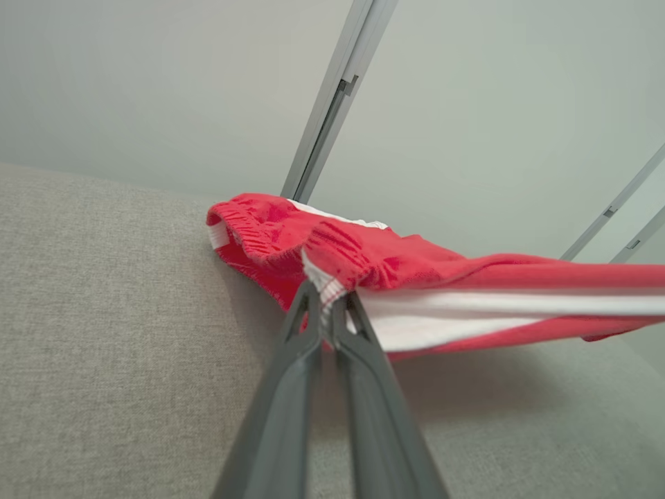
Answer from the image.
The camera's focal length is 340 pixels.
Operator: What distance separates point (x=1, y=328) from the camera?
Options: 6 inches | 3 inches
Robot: 6 inches
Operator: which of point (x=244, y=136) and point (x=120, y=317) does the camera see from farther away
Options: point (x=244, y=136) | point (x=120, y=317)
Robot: point (x=244, y=136)
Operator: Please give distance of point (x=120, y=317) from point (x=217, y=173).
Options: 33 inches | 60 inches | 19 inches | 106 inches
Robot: 19 inches
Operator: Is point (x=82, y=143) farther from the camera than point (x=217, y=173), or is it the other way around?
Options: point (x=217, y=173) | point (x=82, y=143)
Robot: point (x=217, y=173)
